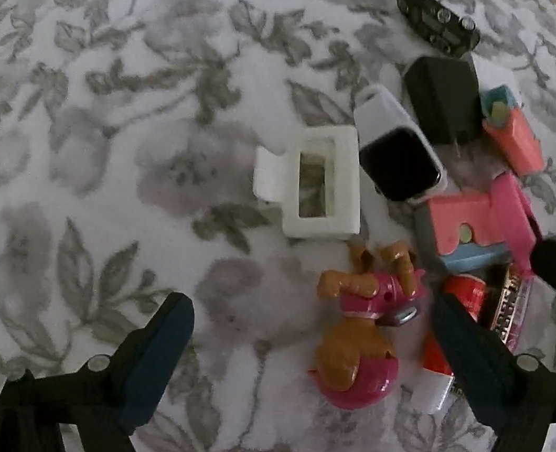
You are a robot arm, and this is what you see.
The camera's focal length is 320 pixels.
Of point (452, 144) and point (263, 410), which lies nearer to the camera? Answer: The closer one is point (263, 410).
Between point (548, 39) and point (323, 365), which is at greater depth? Answer: It's point (548, 39).
How far into the scene is point (500, 379), counting from the camera? Answer: I'd say 2.4 in.
Which sits in front relative to the camera, point (72, 60) or point (436, 354)? Answer: Point (436, 354) is closer to the camera.
Estimate the true distance between point (263, 410) and point (323, 365). Answer: Roughly 2.0 in in a straight line.
Not the pixel distance, the real one: how far is point (436, 354) from point (500, 379)? Answer: Roughly 3.3 in in a straight line.
